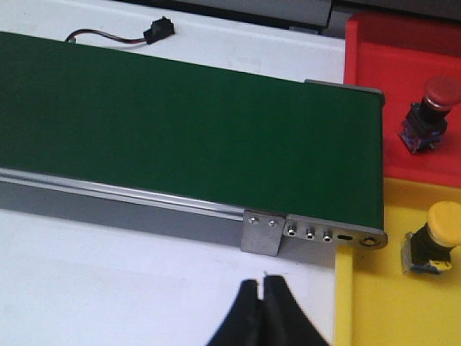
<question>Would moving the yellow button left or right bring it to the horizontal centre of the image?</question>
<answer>left</answer>
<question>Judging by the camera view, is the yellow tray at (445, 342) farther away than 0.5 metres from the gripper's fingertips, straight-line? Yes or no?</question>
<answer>No</answer>
